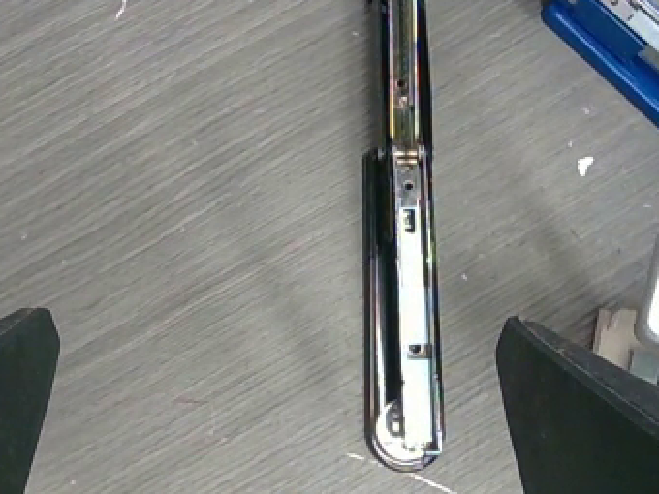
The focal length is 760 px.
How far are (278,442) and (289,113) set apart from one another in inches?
6.23

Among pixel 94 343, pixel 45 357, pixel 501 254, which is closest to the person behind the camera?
pixel 45 357

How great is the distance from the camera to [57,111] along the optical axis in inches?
14.14

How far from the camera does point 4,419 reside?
121 mm

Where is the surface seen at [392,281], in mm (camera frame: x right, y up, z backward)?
(28, -16, -349)

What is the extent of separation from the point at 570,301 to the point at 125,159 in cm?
22.8

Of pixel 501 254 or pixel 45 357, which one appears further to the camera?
pixel 501 254

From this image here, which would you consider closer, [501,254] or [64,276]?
[64,276]

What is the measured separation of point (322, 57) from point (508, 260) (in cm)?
13.5

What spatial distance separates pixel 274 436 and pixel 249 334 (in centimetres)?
5.0

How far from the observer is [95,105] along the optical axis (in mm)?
361

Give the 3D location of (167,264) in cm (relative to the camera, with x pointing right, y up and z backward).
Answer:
(-7.7, -0.8, -35.9)

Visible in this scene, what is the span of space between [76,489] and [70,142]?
0.164 m

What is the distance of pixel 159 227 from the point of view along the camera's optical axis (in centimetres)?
36.0

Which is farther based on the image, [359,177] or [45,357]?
[359,177]

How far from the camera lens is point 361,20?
37.8 cm

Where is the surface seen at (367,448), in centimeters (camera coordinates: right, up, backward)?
(1.8, -9.6, -36.3)

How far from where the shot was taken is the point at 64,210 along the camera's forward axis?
356 mm

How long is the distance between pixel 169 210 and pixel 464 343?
0.156m

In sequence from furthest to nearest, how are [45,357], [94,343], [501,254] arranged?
[501,254] → [94,343] → [45,357]

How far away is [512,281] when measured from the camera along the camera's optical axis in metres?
0.377

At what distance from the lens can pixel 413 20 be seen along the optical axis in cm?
35.5

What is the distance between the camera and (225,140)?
1.203 feet
